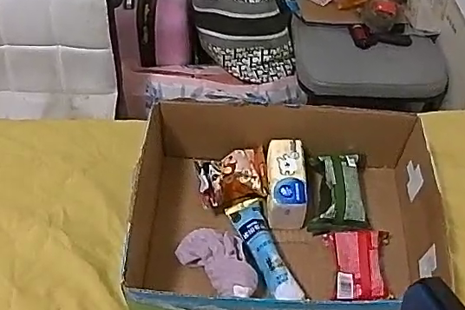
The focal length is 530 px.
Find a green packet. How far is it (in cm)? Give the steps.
Location: (338, 194)
Opposite edges: (330, 155), (337, 230)
Apparent size = √((337 - 330)² + (230 - 155)²) = 75 px
Physical size ≈ 9.2 cm
Distance = focal length × physical size / apparent size = 530 × 9.2 / 75 = 65.0 cm
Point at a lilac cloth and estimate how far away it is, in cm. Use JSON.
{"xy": [212, 249], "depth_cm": 58.0}
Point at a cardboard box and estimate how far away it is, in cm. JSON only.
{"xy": [169, 175], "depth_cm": 69.7}
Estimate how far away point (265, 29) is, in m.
1.323
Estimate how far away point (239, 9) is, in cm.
130.1
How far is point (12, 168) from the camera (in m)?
0.715
